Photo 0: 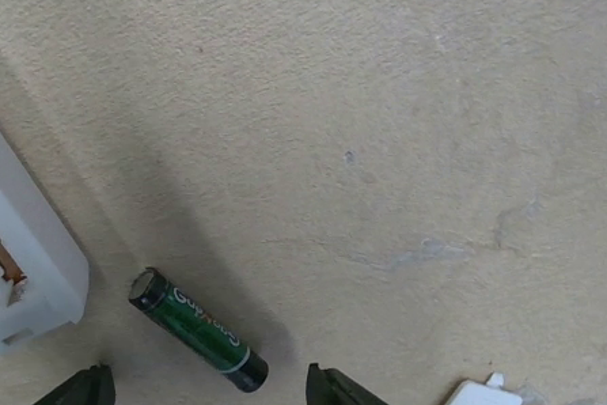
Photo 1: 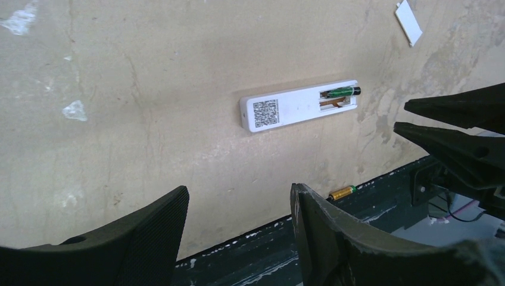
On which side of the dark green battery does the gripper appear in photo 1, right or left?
left
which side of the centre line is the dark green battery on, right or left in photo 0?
left
